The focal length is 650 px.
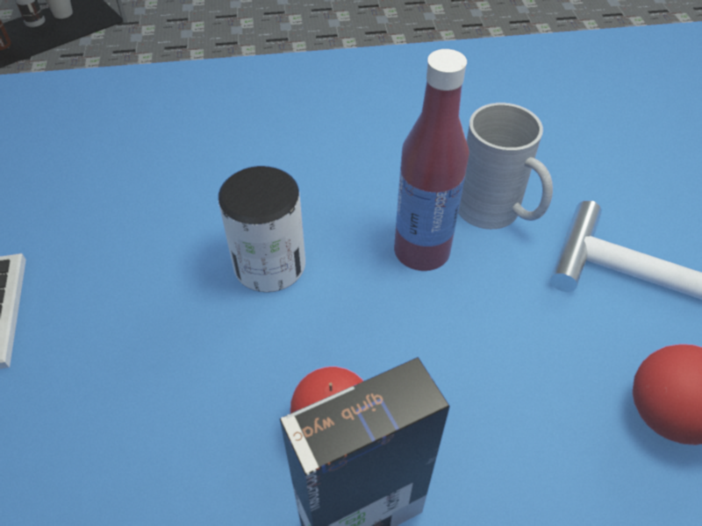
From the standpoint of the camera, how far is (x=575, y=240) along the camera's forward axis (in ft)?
2.184

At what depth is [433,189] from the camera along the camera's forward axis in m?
0.582

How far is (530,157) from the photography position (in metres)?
0.640

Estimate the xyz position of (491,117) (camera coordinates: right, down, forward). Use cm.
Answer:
(14.6, -15.0, 67.5)

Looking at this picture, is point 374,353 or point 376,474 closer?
point 376,474

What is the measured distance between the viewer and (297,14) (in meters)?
2.086

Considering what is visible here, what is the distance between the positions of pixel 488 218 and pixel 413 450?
35.5 cm

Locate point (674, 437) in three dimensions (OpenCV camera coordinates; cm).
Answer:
(26.0, 14.0, 52.6)

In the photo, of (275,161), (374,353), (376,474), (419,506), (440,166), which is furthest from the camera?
(275,161)

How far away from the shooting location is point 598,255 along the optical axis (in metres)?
0.662

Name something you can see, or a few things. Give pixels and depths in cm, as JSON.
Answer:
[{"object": "box", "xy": [367, 450], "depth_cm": 36.4}, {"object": "mug", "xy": [502, 167], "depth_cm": 63.9}, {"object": "bottle", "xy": [433, 168], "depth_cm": 56.4}, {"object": "hammer", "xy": [613, 258], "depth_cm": 65.8}]

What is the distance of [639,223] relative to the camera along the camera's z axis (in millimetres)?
716

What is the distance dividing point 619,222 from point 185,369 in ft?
1.586

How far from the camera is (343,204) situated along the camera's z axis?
28.87 inches

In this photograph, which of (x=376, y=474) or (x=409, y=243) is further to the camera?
(x=409, y=243)

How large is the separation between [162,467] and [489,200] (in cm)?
40.4

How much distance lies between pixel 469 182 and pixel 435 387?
1.127 feet

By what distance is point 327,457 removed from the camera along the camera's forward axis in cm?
35.5
